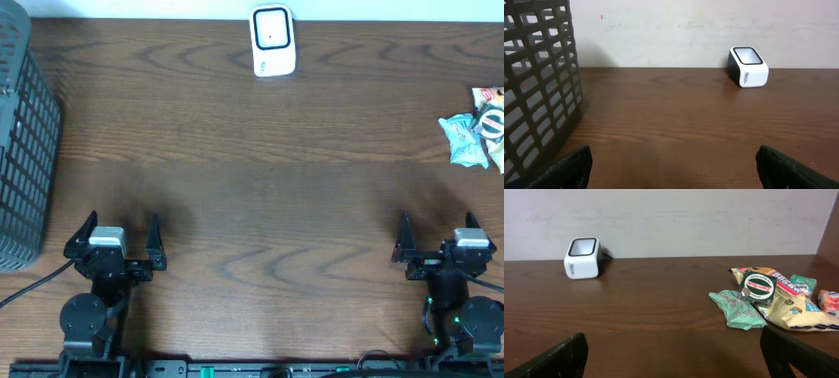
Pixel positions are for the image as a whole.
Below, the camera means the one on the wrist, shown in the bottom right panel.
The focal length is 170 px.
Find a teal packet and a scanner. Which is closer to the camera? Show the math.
Teal packet: at (737, 309), depth ≈ 32.5 cm
Scanner: at (582, 258), depth ≈ 46.9 cm
Compare the depths: 32.5 < 46.9
Closer: teal packet
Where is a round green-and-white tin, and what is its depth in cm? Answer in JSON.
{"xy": [758, 287], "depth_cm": 34.1}
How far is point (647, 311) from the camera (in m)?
0.37
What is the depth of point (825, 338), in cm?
29.6
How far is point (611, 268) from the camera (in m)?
0.55
